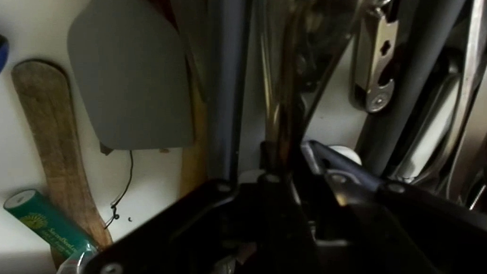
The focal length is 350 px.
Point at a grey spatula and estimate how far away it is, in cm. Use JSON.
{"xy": [131, 79], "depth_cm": 17.2}
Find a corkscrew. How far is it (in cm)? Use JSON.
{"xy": [377, 69], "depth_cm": 17.7}
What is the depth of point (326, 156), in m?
0.187
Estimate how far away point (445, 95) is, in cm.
19.4
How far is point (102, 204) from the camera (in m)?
0.250
